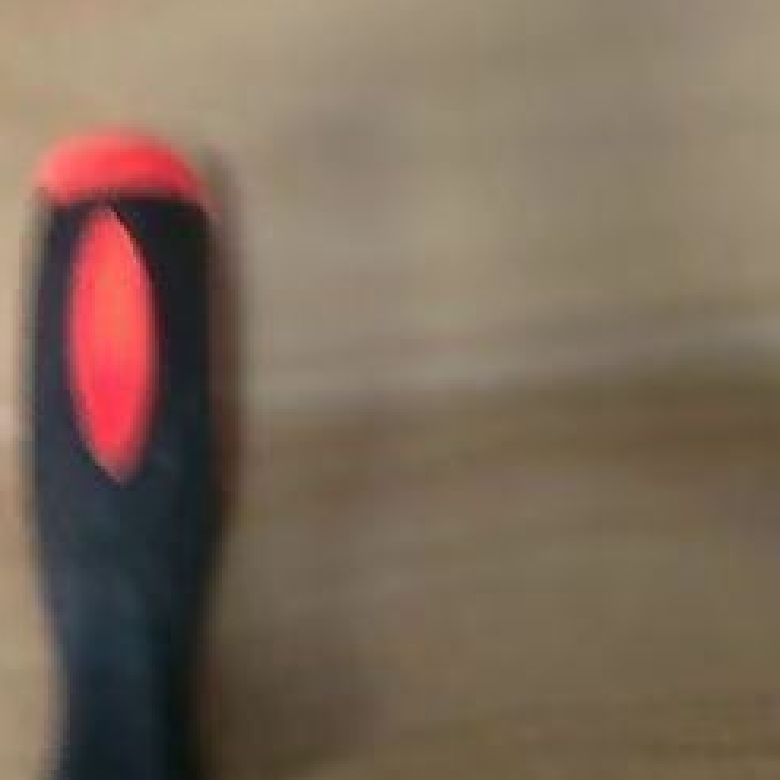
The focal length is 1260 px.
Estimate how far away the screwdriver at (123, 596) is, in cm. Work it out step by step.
Physical span: about 2.0 cm
Edge pixels: (45, 596), (207, 596)
Span in the image = 207 - 45 = 162 px
Distance = focal length * physical span / span in the image = 1260 * 2.0 / 162 = 15.6 cm
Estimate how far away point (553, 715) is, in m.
0.148
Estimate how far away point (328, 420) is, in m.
0.164
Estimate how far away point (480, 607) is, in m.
0.154
